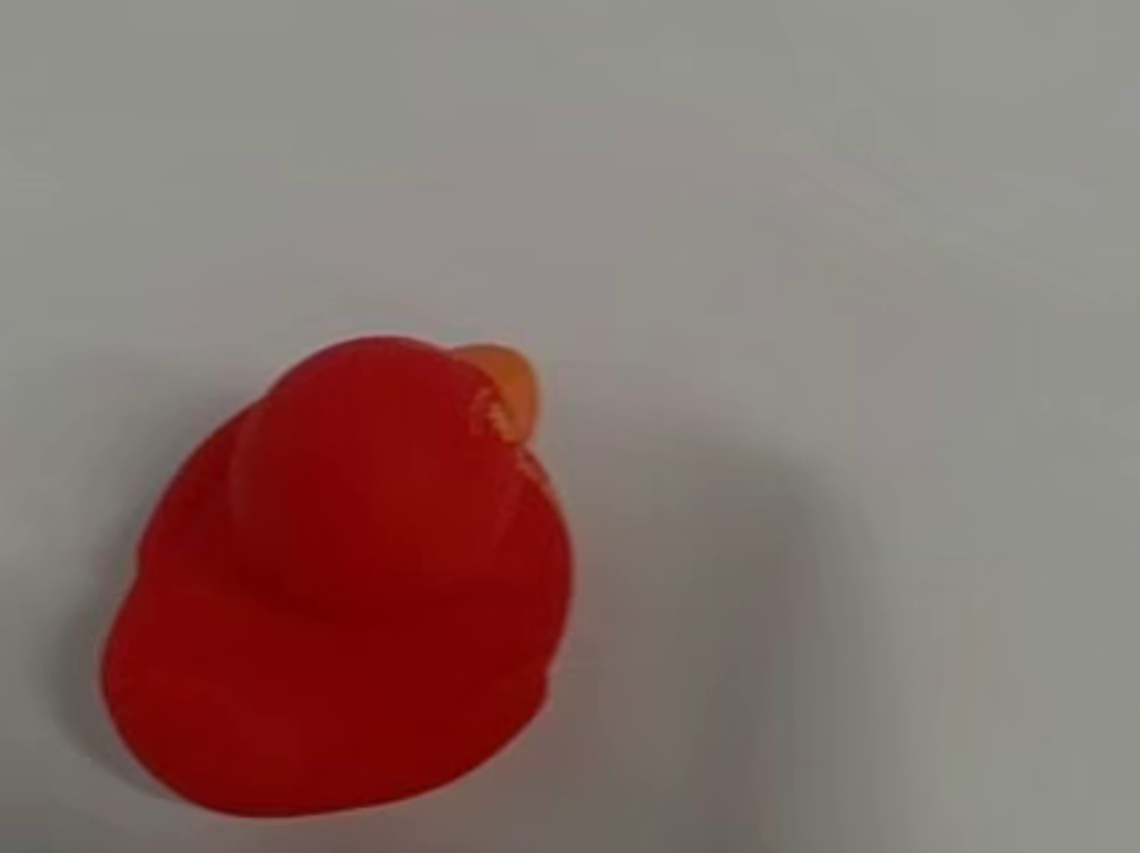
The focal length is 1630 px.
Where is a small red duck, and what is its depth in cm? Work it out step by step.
Location: (335, 632)
Endpoints: (337, 345), (337, 808)
Span in the image = 808 - 345 = 463 px
Real span: about 4.6 cm
Distance = focal length * real span / span in the image = 1630 * 4.6 / 463 = 16.2 cm
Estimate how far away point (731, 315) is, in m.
0.19
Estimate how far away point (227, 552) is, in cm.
16.5
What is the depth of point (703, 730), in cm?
17.2
